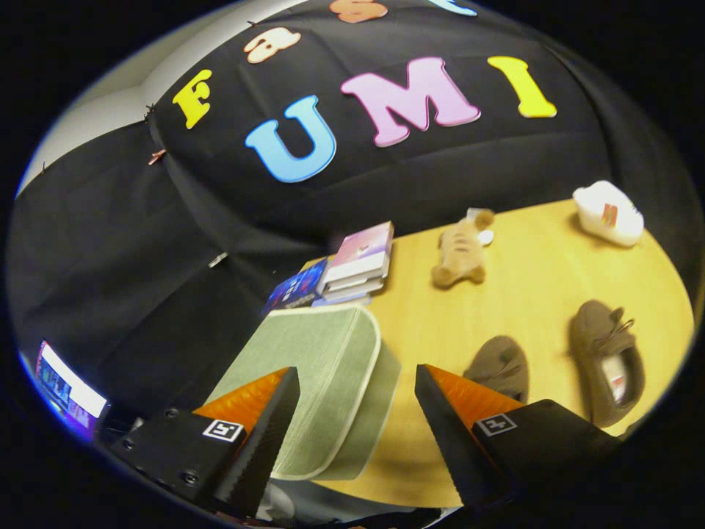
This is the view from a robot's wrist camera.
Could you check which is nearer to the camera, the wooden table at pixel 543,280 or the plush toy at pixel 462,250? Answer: the wooden table
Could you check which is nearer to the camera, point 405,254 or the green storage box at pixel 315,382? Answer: the green storage box at pixel 315,382
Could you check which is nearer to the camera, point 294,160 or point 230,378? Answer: point 230,378
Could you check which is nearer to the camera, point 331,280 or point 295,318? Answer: point 295,318
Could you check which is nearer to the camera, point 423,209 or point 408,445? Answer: point 408,445
